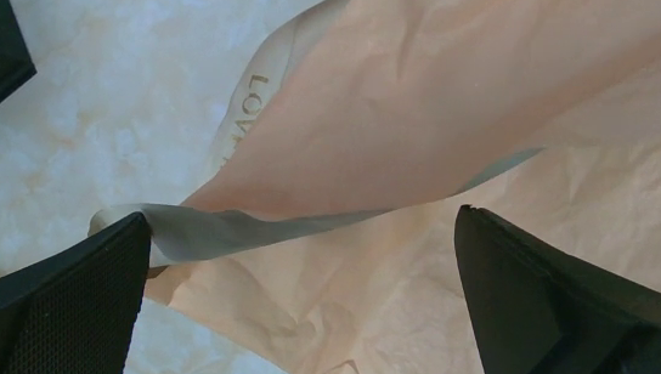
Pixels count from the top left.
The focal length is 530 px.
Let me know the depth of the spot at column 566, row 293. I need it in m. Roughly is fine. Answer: 0.09 meters
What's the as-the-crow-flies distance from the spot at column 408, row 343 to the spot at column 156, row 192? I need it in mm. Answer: 153 millimeters
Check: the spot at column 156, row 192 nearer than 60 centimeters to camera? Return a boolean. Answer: True
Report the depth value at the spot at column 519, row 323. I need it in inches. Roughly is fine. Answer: 4 inches
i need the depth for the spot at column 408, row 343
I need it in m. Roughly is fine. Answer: 0.23 meters
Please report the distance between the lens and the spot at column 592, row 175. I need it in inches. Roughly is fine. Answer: 8 inches
